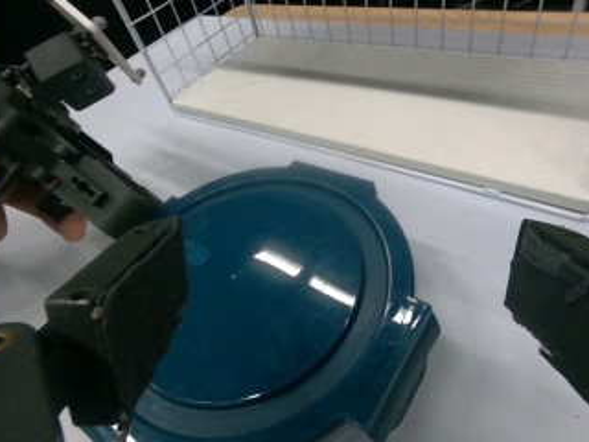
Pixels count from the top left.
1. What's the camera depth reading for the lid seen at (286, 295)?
16.3 centimeters
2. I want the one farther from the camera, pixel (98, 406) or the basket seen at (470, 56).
the basket seen at (470, 56)
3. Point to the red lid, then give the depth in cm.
No red lid in view, so I can't say.
